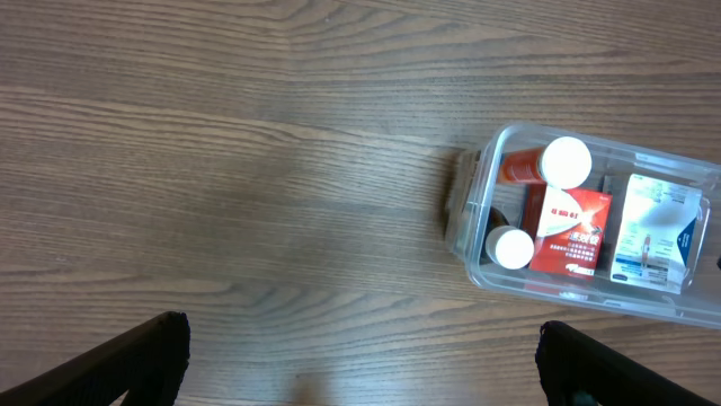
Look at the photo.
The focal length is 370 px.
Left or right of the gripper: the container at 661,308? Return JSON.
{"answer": "right"}
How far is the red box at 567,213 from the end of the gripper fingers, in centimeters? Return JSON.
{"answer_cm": 32.4}
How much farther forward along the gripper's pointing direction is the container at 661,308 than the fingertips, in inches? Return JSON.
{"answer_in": 7.5}
